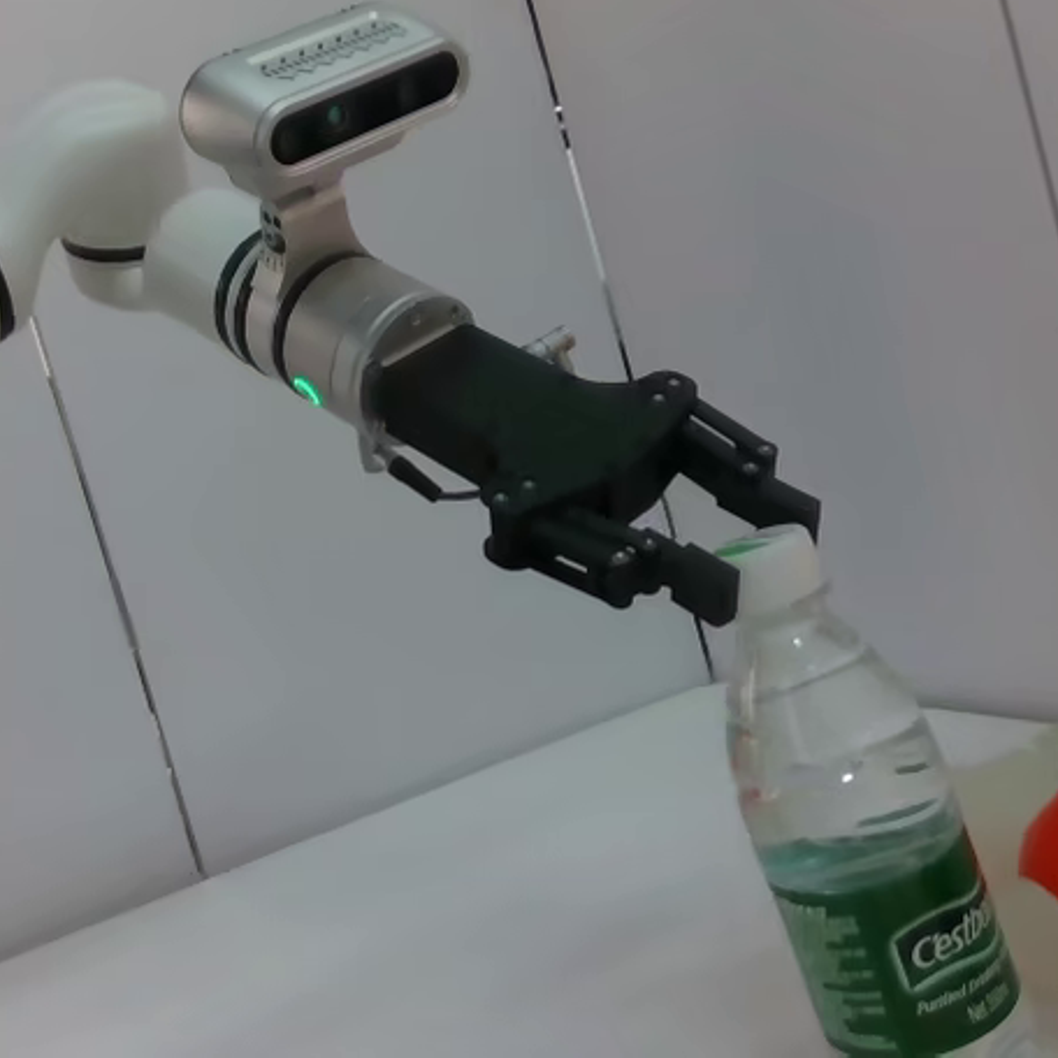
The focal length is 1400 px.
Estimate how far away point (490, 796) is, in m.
0.91
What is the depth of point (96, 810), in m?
0.91
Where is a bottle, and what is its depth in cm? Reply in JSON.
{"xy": [859, 836], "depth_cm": 39.8}
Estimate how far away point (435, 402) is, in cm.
46.3
